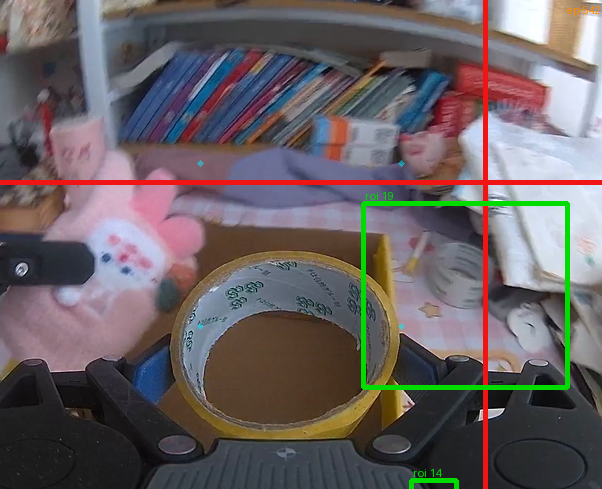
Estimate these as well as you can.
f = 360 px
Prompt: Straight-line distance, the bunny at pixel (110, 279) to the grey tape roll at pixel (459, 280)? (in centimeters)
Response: 36.3 cm

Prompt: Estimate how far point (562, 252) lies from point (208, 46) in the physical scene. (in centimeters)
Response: 74.2 cm

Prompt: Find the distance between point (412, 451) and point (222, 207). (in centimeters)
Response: 54.3 cm

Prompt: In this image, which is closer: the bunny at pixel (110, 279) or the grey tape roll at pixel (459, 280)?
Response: the bunny

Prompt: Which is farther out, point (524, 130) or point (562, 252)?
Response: point (524, 130)

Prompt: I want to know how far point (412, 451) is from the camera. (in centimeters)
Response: 5.2 cm

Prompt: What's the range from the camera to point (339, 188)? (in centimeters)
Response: 59.8 cm

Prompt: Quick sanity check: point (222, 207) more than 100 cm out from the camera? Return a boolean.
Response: false

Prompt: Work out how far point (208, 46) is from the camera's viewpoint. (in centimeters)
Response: 67.9 cm

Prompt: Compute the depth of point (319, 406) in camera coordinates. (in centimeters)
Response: 29.4 cm

